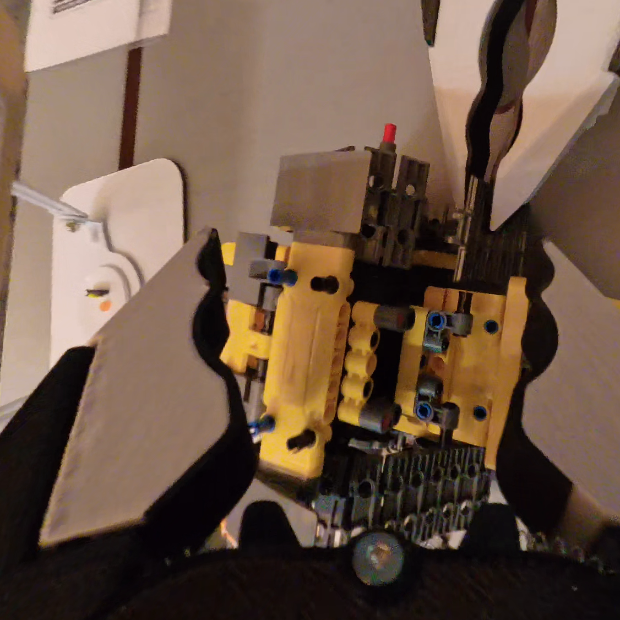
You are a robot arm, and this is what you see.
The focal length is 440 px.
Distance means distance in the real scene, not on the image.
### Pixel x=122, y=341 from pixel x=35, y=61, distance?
53.5 cm

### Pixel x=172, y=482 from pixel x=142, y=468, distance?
0.6 cm

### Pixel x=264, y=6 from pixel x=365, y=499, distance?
33.9 cm

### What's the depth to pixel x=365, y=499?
15.8 cm

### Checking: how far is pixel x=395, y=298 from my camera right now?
15.7 cm

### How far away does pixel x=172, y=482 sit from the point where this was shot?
7.0 cm

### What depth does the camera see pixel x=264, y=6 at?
32.3 cm

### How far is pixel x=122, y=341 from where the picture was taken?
9.8 cm

